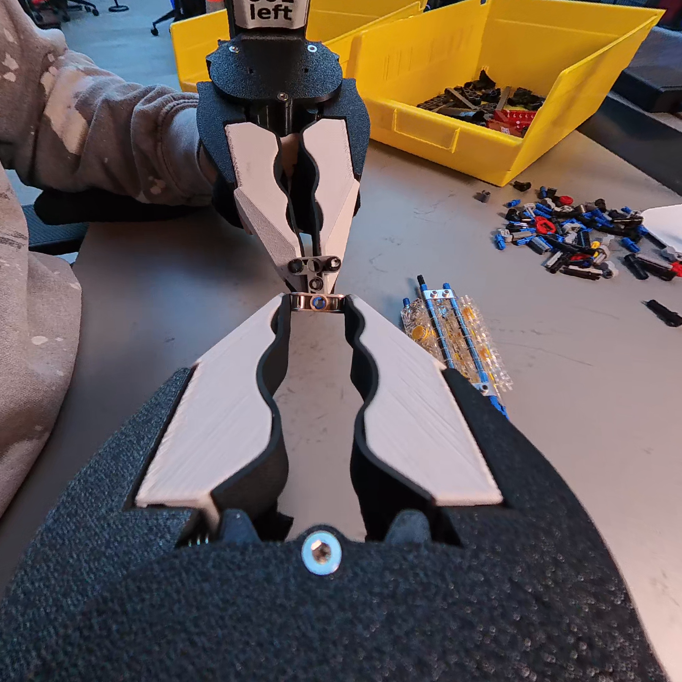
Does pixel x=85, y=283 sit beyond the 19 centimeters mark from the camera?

Yes.

